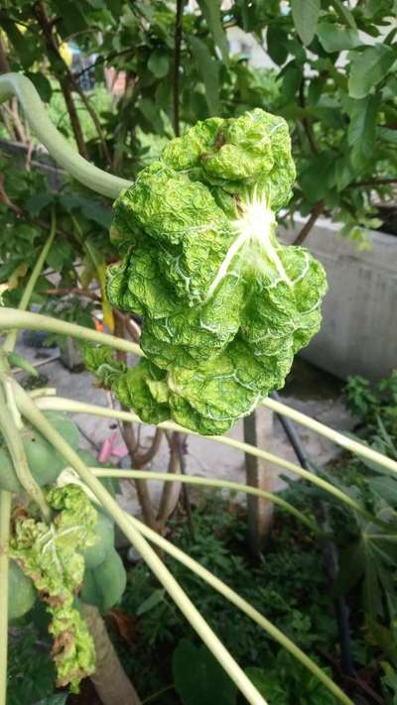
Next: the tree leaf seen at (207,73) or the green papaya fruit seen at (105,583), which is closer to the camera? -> green papaya fruit
